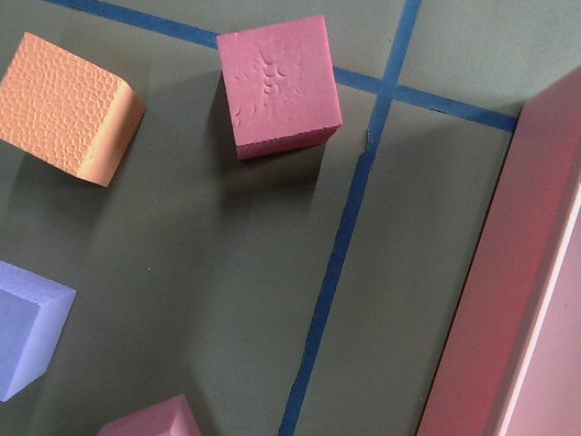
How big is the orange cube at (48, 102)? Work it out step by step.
True size ≈ 7.9 cm
Endpoints: (2, 79), (129, 142)
Apparent size = √((129 - 2)² + (142 - 79)²) = 142 px
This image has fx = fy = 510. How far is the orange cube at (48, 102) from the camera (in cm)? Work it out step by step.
Depth = focal length × true size / apparent size = 510 × 7.9 / 142 = 28.4 cm
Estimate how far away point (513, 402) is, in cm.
23.5
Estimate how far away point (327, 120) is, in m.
0.28
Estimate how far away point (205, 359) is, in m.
0.34
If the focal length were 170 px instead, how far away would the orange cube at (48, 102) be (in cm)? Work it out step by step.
Depth = focal length × true size / apparent size = 170 × 7.9 / 142 = 9.5 cm
